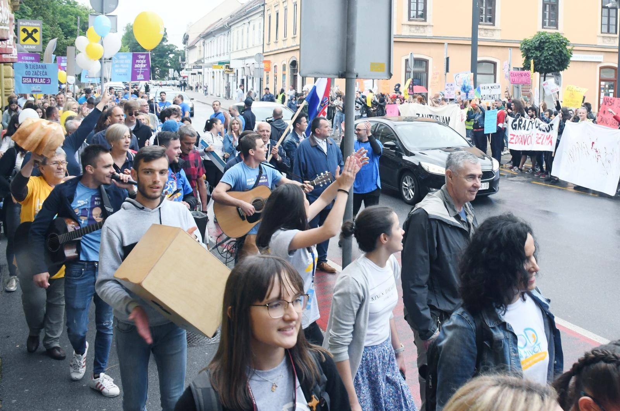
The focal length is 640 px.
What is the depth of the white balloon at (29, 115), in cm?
1135.9
